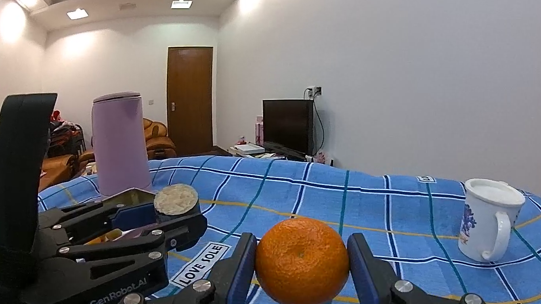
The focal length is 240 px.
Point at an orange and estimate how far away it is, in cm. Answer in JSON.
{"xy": [302, 264], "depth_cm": 10.1}
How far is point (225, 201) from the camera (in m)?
0.424
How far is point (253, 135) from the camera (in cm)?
302.8
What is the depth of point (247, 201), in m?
0.420
